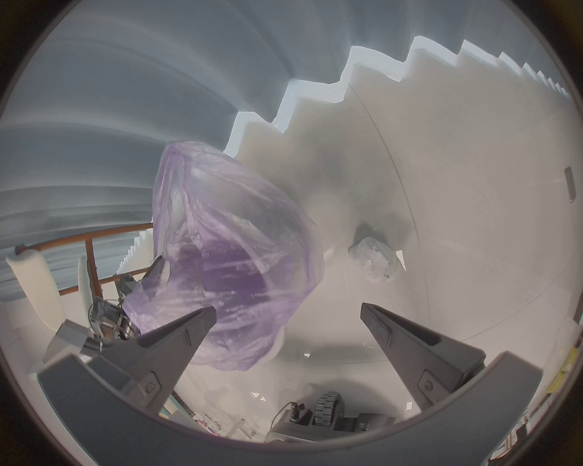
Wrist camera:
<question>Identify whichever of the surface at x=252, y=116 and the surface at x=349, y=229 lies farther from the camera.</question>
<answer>I think the surface at x=252, y=116.</answer>
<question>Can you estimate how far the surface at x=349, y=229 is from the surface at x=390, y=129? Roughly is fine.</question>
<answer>I get 23 cm.</answer>
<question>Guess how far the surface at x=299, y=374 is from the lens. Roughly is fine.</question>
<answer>Looks like 44 cm.</answer>
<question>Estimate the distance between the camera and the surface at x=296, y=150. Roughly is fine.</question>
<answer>Its depth is about 35 cm.</answer>
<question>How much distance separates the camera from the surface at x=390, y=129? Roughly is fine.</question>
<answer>Close to 25 cm.</answer>
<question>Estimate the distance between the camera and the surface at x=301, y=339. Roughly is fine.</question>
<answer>It's roughly 41 cm from the lens.</answer>
